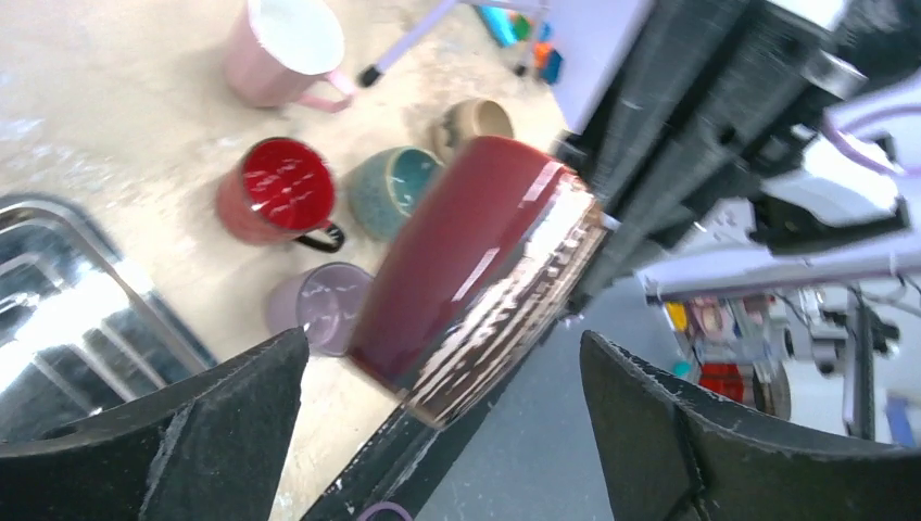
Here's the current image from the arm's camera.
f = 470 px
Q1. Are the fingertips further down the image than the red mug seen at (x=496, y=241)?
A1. Yes.

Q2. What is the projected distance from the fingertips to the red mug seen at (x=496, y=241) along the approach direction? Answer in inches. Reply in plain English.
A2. Depth-wise, along the approach, the red mug seen at (x=496, y=241) lies in front of the fingers by 0.7 inches.

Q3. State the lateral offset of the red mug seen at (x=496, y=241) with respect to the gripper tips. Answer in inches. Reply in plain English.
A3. Taken left-right from the claw, the red mug seen at (x=496, y=241) is located 0.7 inches right.

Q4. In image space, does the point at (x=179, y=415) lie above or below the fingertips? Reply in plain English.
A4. The point at (x=179, y=415) appears below the fingertips in the photo.

